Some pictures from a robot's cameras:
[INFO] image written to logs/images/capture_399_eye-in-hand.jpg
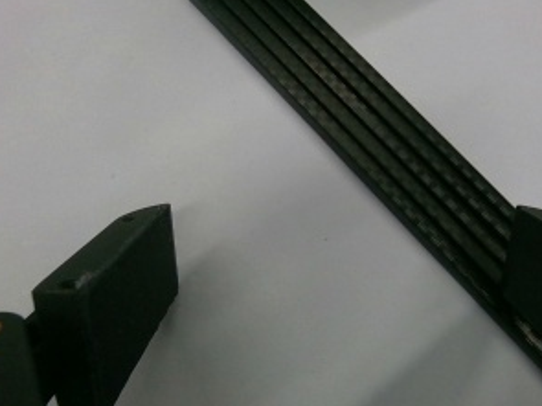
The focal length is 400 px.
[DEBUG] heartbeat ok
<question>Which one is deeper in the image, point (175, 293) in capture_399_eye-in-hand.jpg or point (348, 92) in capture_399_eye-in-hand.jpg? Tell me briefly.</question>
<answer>Point (348, 92) in capture_399_eye-in-hand.jpg sits farther back.</answer>
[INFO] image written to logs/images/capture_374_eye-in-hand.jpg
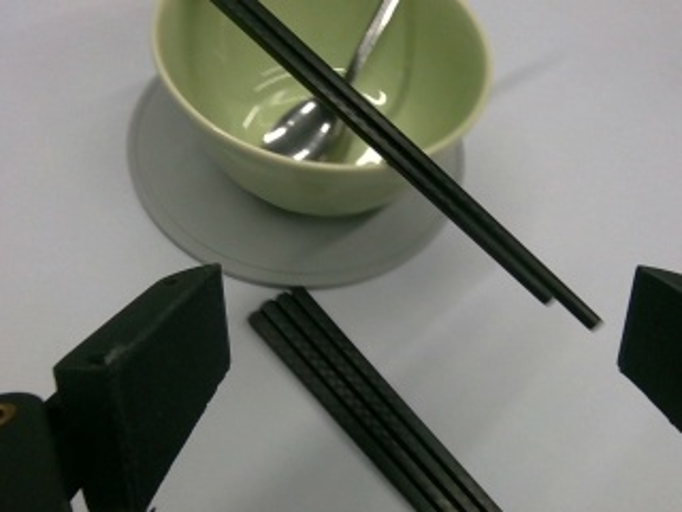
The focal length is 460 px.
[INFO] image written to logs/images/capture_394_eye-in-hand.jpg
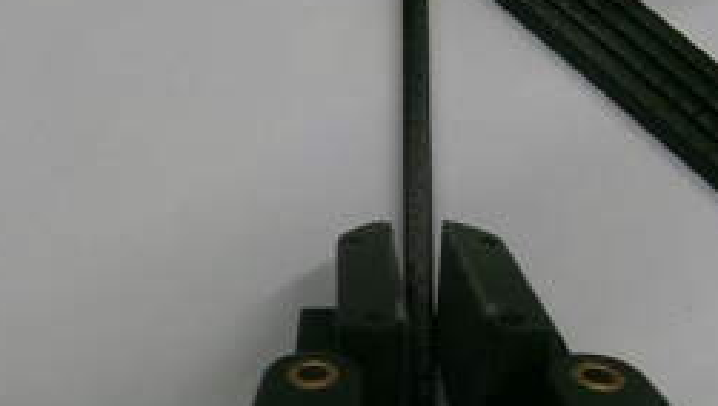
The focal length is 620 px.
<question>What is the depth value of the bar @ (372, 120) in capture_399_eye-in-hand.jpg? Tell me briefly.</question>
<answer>The depth is 0.122 m.</answer>
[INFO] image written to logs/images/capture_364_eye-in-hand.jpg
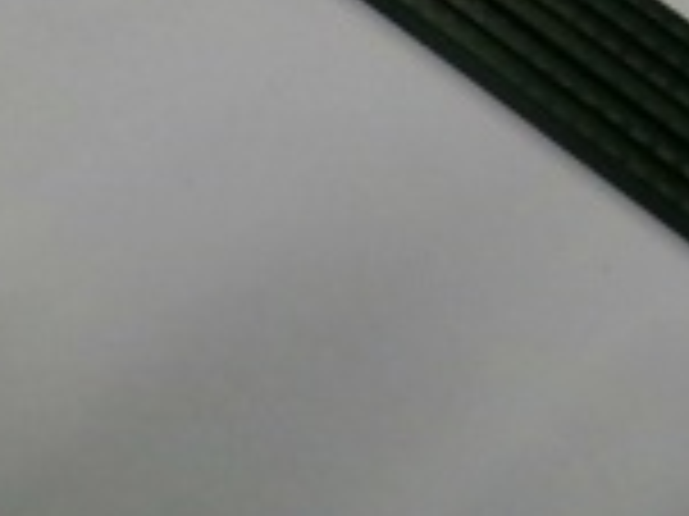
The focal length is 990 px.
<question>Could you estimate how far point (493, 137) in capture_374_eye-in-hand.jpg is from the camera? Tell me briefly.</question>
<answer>Point (493, 137) in capture_374_eye-in-hand.jpg sits about 0.246 m away.</answer>
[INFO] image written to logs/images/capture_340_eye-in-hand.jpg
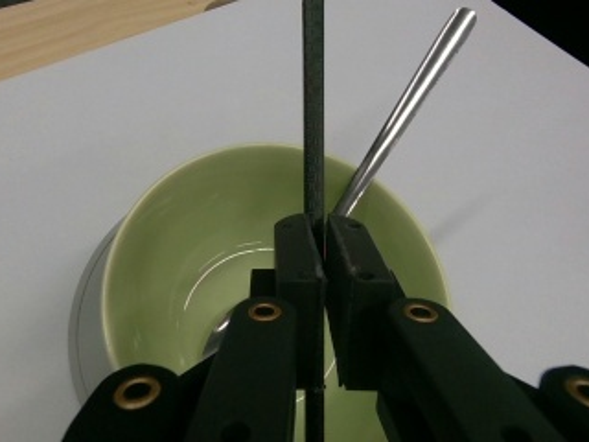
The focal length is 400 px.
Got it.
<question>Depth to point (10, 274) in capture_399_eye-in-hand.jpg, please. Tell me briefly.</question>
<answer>Somewhere near 0.109 m.</answer>
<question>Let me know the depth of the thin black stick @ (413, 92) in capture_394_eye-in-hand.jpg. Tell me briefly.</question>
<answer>0.136 m, roughly.</answer>
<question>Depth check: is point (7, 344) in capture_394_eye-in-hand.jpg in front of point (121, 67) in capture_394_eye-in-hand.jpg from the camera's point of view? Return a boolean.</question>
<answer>True</answer>
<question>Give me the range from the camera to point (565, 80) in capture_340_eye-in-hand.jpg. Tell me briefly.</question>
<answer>0.364 m or so.</answer>
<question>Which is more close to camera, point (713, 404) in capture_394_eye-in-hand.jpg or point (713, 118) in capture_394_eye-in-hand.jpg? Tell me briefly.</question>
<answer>Point (713, 404) in capture_394_eye-in-hand.jpg, I think.</answer>
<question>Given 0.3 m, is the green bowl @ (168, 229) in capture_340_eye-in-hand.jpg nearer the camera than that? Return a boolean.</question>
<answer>True</answer>
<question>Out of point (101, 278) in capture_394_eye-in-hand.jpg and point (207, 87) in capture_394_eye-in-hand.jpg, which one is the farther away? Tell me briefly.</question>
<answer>Point (207, 87) in capture_394_eye-in-hand.jpg is farther.</answer>
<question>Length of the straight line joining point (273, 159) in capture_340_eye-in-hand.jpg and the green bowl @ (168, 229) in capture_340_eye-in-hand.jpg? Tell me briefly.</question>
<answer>Estimated: 0.052 m.</answer>
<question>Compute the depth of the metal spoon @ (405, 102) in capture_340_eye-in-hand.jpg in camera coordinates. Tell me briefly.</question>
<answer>0.162 m.</answer>
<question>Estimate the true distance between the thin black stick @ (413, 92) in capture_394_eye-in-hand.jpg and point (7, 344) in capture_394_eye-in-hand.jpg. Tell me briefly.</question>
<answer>It comes to 0.094 m.</answer>
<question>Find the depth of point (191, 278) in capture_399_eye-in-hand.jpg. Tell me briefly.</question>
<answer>The camera is 0.107 m from point (191, 278) in capture_399_eye-in-hand.jpg.</answer>
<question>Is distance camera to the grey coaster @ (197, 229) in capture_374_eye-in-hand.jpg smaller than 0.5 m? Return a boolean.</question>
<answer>True</answer>
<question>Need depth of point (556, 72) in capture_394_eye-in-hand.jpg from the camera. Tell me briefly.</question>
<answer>It's 0.144 m away.</answer>
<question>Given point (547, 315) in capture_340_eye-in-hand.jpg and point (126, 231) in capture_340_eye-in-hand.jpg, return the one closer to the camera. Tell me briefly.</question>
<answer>It's point (126, 231) in capture_340_eye-in-hand.jpg.</answer>
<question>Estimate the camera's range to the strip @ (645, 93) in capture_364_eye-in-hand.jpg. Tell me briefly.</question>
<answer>Around 0.165 m.</answer>
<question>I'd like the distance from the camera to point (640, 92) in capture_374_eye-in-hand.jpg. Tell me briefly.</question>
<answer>About 0.274 m from the camera.</answer>
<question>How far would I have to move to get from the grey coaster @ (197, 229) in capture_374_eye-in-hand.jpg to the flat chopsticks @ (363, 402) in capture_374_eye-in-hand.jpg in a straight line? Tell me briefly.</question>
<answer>Somewhere around 0.099 m.</answer>
